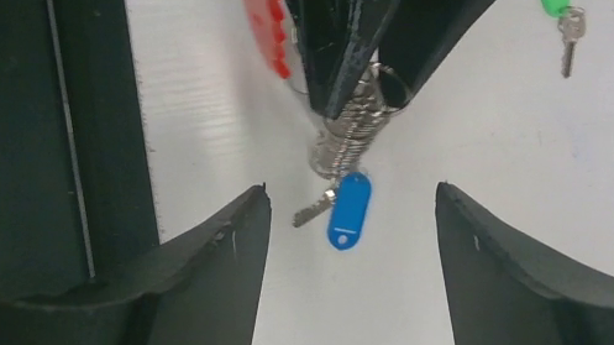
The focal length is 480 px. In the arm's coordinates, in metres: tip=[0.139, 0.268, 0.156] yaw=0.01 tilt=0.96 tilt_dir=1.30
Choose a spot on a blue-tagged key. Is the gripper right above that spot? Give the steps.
Blue-tagged key: at (351, 208)
Going straight down, the gripper lands at: (263, 173)
Gap right in the image ≈ 0.053 m
Gap up in the image ≈ -0.023 m
Image right, in the arm's axes = (cos(yaw), sin(yaw)) = (cos(0.01), sin(0.01)) = (1.000, 0.010)
Image up, in the arm's axes = (-sin(yaw), cos(yaw)) = (-0.010, 1.000)
Move = gap right × image right + gap up × image up = 0.053 × (1.000, 0.010) + (-0.023) × (-0.010, 1.000) = (0.053, -0.022) m
New position = tip + move = (0.139, 0.268) + (0.053, -0.022) = (0.192, 0.246) m
Length of the move = √(0.053² + (-0.022)²) = 0.057 m
Lined up (within 0.02 m)? 0.057 ≥ 0.02, so no
